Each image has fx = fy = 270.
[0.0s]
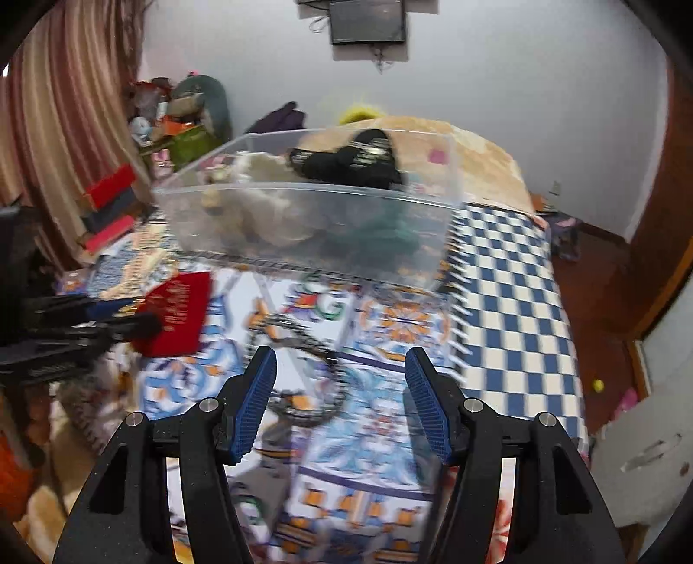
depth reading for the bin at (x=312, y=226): 17 cm
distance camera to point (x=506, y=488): 9 cm
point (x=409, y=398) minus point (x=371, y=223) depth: -2 cm
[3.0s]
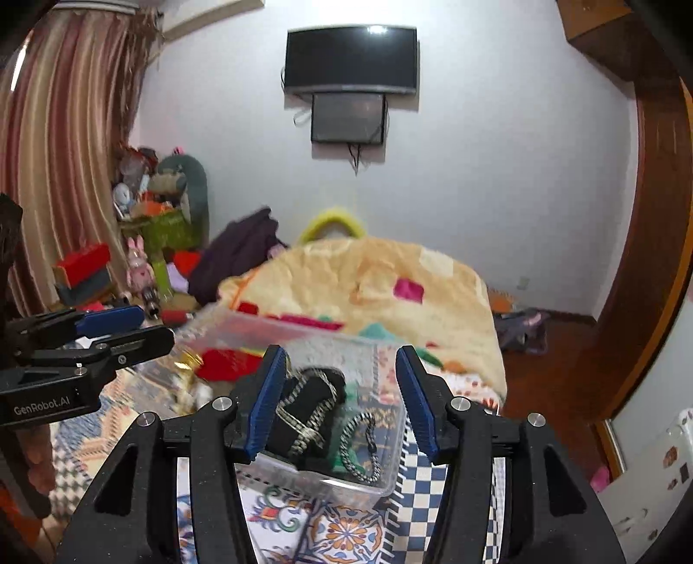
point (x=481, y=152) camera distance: 121 cm
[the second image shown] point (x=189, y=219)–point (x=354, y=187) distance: 107 cm
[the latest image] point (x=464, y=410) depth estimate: 7 cm
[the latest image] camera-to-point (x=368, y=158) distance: 137 cm
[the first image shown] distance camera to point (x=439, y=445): 7 cm
